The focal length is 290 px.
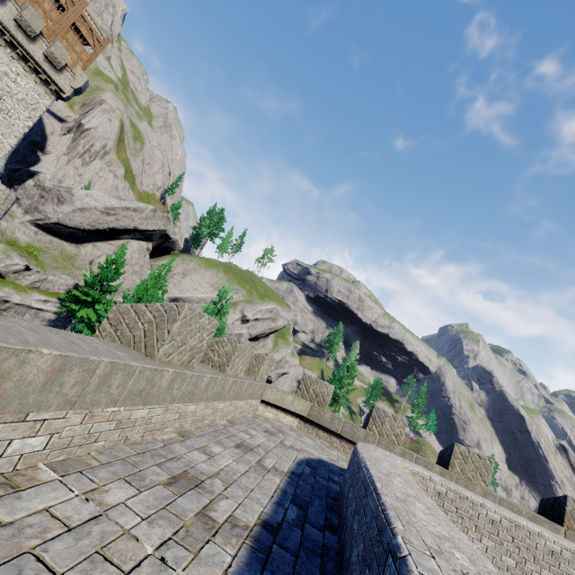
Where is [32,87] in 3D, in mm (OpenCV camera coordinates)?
(-22827, -17915, 25766)

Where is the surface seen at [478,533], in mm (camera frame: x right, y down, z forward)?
(4137, 5325, 6230)

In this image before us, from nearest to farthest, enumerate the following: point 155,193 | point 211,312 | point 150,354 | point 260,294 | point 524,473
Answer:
point 150,354, point 211,312, point 260,294, point 155,193, point 524,473

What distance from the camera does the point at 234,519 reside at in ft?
10.9

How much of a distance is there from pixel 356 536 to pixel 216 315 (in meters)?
10.2

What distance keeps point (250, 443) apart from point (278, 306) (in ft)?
154

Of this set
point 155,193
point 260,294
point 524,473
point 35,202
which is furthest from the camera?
point 524,473

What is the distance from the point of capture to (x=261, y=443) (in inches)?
273

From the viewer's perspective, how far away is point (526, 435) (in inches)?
3123

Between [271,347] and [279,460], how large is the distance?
176 ft

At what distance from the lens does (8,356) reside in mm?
2121

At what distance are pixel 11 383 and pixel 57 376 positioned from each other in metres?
0.35

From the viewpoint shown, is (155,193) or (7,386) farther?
(155,193)

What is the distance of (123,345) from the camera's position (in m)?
4.36

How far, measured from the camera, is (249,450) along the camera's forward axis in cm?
588

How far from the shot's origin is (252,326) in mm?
47375

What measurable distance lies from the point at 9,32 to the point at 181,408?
116ft

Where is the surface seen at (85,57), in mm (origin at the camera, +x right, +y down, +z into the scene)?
(-20258, -23145, 28875)

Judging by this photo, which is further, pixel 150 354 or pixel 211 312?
pixel 211 312

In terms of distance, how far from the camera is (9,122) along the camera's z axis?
25172 mm

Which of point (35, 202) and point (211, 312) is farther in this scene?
point (35, 202)

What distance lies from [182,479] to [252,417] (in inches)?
234

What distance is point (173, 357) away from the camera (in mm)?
4648
